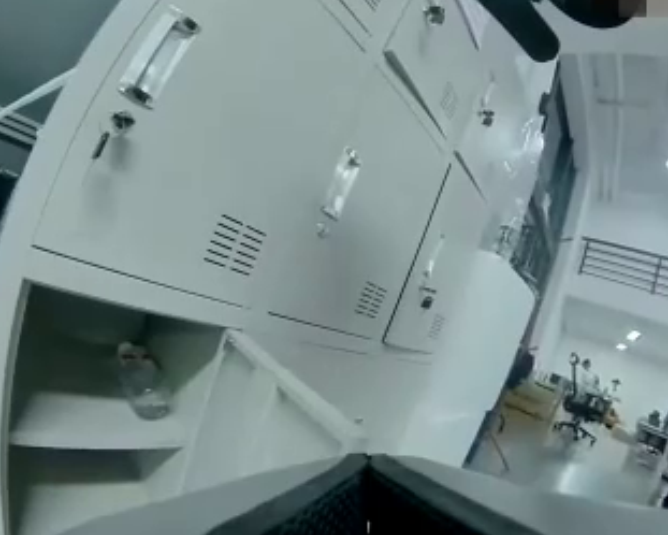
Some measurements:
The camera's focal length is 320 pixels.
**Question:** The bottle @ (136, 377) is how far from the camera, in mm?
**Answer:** 502 mm

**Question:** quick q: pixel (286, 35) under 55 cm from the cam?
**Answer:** yes

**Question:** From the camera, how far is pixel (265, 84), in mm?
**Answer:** 374 mm

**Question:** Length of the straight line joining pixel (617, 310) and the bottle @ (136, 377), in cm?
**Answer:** 676.7 cm

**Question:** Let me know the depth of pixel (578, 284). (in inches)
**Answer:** 203.8 in

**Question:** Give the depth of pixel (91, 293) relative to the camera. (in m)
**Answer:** 0.293 m

